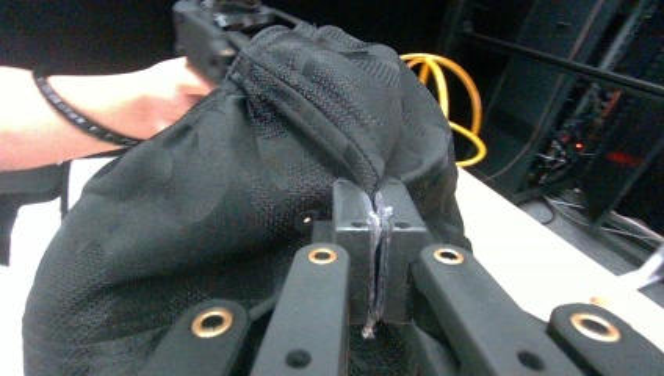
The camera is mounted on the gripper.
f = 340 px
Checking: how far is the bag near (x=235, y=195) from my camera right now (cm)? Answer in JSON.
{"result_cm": 10.3}
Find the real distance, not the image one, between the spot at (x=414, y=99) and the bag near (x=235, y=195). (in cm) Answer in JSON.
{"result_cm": 10.5}
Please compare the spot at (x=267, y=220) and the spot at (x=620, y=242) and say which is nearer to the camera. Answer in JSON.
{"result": "spot at (x=267, y=220)"}
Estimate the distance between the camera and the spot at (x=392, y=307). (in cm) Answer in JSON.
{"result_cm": 8.5}
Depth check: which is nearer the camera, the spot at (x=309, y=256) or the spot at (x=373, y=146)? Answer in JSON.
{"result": "spot at (x=309, y=256)"}
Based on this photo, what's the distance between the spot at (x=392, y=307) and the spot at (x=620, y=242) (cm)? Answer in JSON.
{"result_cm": 219.5}
